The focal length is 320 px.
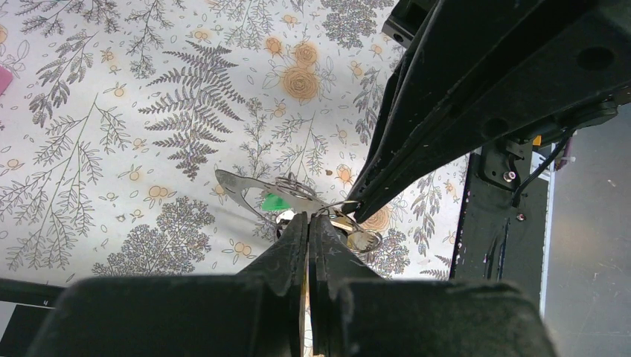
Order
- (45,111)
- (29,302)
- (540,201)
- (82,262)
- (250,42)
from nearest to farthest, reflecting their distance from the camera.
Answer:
(29,302) → (82,262) → (45,111) → (250,42) → (540,201)

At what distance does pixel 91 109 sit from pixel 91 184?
0.246ft

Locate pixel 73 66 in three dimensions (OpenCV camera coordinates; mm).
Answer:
(-240, -114, 312)

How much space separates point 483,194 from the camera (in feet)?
1.312

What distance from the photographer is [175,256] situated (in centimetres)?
29.3

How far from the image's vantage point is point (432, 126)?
11.8 cm

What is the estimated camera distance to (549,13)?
0.080 meters

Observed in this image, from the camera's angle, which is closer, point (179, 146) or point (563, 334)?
point (179, 146)

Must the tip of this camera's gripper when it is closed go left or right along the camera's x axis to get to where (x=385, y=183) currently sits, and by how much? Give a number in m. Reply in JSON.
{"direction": "right", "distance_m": 0.032}

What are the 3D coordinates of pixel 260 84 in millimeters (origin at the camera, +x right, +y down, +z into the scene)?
(-63, -110, 359)

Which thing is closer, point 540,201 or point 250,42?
point 250,42

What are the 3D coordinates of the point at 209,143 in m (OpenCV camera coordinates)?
(-0.110, -0.040, 0.328)

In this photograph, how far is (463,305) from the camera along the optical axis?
0.031 m

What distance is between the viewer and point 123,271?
28.0 cm

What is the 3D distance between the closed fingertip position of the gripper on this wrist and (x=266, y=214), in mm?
181

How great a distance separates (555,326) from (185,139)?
474mm

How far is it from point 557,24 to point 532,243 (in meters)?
0.401

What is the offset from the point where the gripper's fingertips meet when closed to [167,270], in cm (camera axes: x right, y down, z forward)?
(-13.4, 6.2, 14.0)

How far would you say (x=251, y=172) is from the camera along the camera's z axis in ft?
1.086

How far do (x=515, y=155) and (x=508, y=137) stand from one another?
0.025 m

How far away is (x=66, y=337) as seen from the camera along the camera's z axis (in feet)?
0.097

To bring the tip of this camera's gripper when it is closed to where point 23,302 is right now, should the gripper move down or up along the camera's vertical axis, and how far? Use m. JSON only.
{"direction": "down", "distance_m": 0.073}

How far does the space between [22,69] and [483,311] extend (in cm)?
41.5

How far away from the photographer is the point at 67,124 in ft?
0.974

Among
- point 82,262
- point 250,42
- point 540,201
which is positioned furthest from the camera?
point 540,201

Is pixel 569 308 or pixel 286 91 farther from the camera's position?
pixel 569 308

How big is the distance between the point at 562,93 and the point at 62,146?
36.5cm
